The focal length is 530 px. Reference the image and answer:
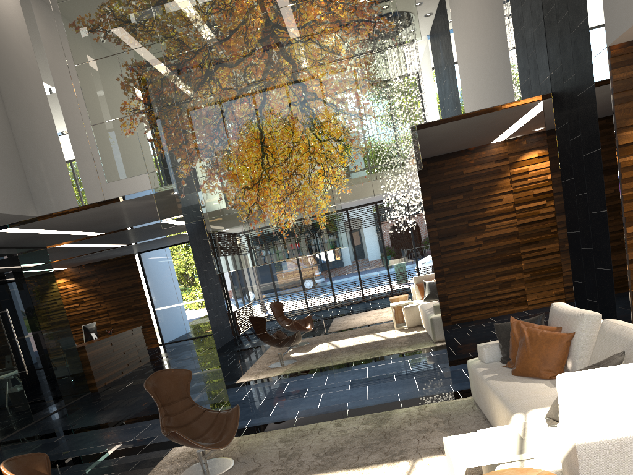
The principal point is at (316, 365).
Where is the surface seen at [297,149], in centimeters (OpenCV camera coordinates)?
(-19, -212, 525)

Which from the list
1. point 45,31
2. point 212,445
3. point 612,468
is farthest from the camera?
point 45,31

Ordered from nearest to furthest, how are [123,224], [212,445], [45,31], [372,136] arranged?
[212,445] → [372,136] → [45,31] → [123,224]

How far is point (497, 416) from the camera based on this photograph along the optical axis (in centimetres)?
389

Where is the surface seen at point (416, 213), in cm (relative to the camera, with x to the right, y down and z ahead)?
(115, -175, 616)

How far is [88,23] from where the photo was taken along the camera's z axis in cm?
518

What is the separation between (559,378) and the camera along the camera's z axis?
245 centimetres

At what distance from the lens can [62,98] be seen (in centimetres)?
624

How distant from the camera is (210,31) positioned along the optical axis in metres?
5.09

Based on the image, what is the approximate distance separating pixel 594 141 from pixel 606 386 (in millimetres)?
3649

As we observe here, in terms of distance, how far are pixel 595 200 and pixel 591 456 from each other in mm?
3920

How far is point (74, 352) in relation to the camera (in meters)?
9.95

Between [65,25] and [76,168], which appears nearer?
[65,25]

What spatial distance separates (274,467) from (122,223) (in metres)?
6.08

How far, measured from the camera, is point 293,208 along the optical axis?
5.38 metres

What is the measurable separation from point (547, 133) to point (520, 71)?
77cm

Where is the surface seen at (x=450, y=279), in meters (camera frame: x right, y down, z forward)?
(2.30, -1.48, 9.12)

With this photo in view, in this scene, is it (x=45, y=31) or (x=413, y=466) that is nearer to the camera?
(x=413, y=466)

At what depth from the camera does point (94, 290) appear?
51.9 ft

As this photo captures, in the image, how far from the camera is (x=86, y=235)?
9365 millimetres

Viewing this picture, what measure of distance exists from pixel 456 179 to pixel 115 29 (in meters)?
5.57

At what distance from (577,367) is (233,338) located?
411 cm

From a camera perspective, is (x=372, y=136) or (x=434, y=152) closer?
(x=372, y=136)
